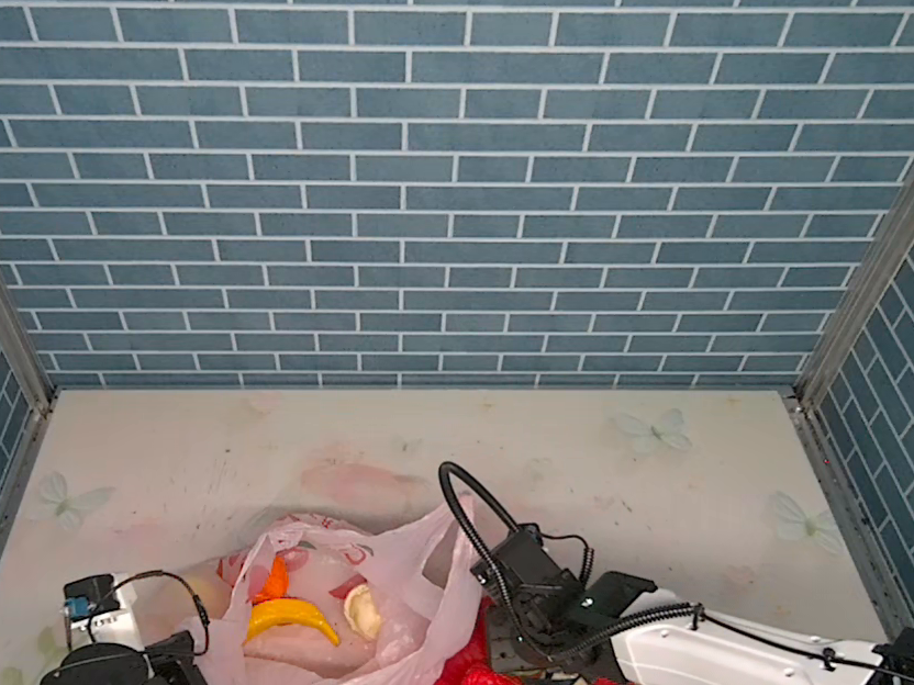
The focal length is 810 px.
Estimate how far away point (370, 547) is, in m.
0.91
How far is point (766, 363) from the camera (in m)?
1.25
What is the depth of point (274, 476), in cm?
113.3
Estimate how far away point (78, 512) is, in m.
1.09
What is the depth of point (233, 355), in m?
1.23
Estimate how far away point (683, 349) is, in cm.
121.8
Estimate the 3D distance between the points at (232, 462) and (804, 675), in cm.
82.3
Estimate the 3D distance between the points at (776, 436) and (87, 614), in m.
1.01
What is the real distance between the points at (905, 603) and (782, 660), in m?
0.68
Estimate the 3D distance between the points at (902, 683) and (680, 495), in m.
0.63
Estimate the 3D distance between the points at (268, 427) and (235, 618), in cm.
42.7
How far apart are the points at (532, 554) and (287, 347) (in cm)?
63.1
